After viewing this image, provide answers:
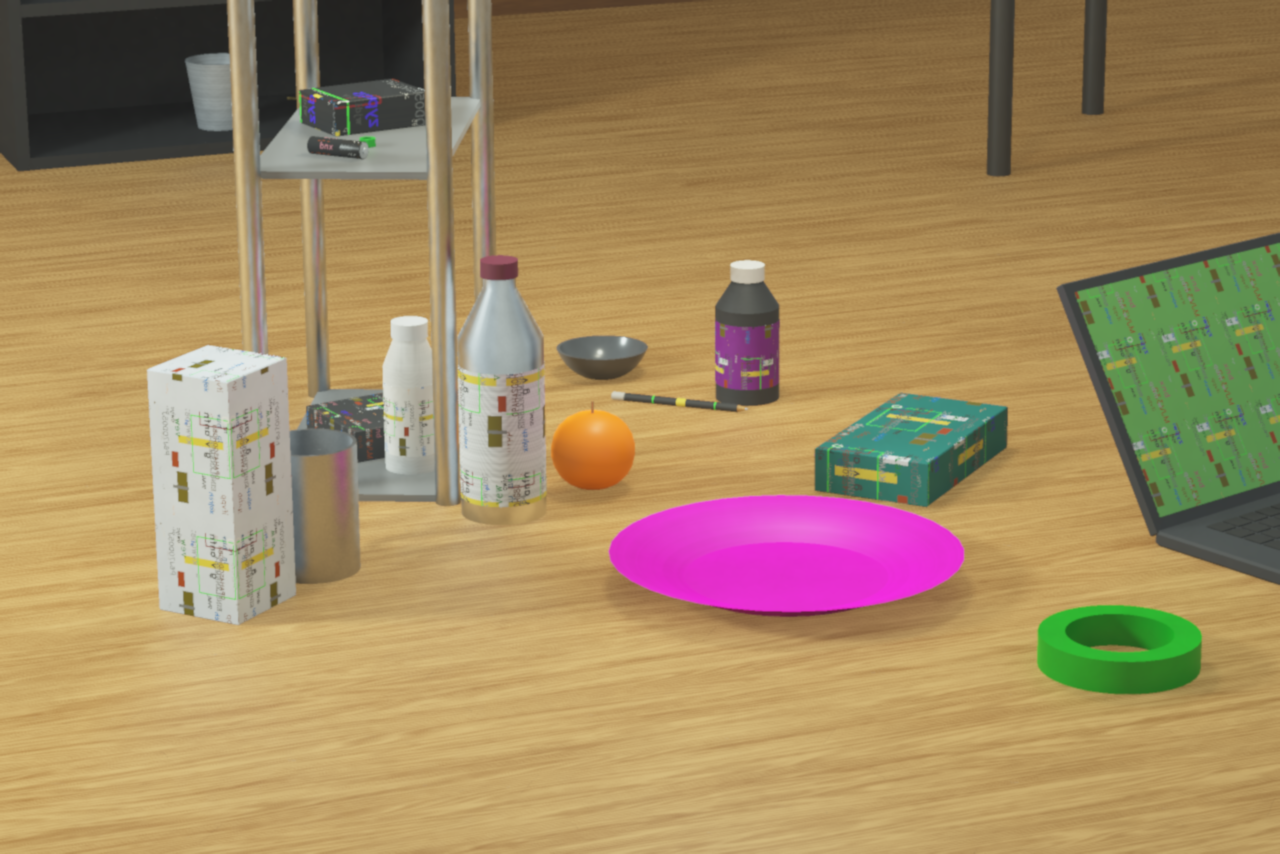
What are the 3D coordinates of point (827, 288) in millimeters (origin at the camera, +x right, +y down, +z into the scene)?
(188, -139, 3325)

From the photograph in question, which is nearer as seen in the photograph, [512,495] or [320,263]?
[512,495]

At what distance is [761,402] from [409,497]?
1.303ft

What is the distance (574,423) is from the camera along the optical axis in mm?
2681

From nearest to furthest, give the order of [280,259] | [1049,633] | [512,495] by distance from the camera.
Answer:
1. [1049,633]
2. [512,495]
3. [280,259]

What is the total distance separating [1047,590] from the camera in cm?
246.4

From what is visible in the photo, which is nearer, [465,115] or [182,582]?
[182,582]

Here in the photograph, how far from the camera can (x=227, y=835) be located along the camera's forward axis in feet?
6.717

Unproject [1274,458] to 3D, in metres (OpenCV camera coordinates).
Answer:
(0.508, 0.025, 2.652)

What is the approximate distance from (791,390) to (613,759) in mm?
869

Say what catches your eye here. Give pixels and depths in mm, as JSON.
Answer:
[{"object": "bowl", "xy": [602, 355], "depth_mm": 3057}, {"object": "box", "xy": [362, 107], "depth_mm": 2734}]

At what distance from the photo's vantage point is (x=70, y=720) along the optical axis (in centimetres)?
223.1

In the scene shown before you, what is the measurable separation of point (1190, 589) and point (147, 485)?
33.81 inches

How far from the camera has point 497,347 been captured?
257.7cm

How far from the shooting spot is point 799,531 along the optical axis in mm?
2573

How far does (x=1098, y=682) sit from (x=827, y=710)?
0.621 feet

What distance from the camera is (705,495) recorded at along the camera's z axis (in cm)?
268.8

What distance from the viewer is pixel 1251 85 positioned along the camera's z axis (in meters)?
4.318
